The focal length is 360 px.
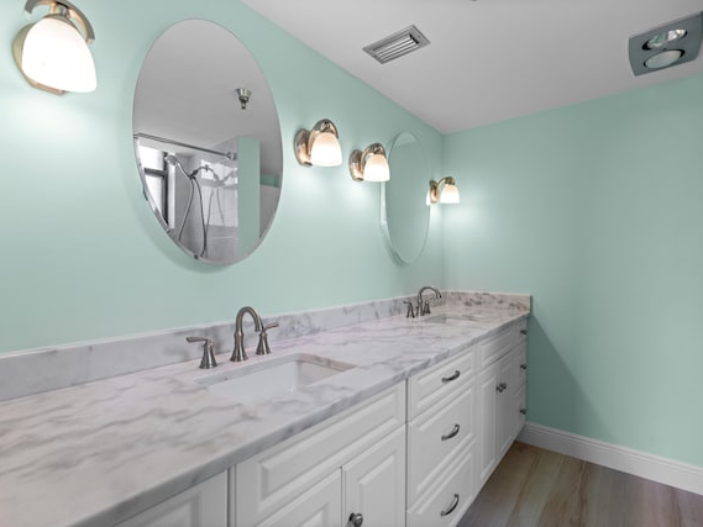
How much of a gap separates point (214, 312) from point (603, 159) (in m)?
2.38

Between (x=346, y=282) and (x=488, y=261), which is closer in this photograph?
(x=346, y=282)

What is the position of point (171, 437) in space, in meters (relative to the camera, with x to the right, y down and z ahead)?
(-0.35, 0.34, 0.70)

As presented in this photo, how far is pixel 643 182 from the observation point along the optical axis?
6.81 feet

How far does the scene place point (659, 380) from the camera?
203 cm

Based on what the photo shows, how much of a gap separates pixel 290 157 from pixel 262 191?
0.78ft

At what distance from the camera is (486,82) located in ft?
6.61

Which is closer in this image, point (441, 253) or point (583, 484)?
point (583, 484)

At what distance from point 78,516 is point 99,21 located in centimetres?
122

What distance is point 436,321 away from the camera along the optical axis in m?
2.23

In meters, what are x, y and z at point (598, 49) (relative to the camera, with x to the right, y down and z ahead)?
(1.18, -1.02, 1.71)

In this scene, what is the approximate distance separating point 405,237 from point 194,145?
1446 millimetres

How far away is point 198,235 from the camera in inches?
48.9

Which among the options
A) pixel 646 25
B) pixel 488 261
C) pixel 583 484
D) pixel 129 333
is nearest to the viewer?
pixel 129 333

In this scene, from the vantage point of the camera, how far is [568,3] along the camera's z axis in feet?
4.57

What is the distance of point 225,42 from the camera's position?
4.33 ft

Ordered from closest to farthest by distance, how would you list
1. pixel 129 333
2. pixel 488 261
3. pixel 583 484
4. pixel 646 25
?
pixel 129 333, pixel 646 25, pixel 583 484, pixel 488 261

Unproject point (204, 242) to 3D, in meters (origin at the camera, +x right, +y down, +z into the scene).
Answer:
(-0.52, -0.07, 1.26)

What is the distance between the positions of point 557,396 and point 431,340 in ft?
4.54

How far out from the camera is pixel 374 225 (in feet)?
6.93

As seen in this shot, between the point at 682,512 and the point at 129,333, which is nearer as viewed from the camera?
the point at 129,333

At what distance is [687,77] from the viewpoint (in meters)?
1.95

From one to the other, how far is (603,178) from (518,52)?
1012mm
